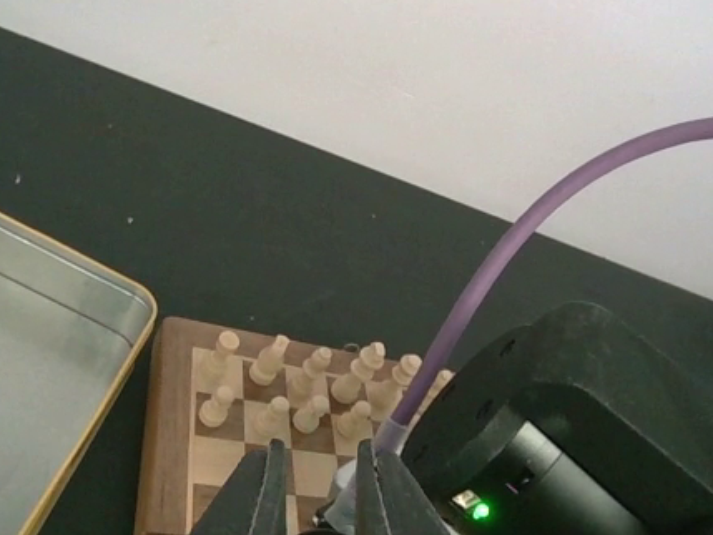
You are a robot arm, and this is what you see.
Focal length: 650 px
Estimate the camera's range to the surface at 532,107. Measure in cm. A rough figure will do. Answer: 70
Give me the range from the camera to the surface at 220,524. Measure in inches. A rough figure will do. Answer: 3
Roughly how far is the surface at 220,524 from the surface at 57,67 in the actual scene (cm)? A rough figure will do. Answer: 61
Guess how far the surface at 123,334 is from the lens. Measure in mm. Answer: 411
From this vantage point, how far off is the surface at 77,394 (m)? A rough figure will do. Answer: 0.38
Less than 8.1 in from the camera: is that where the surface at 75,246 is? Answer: No.
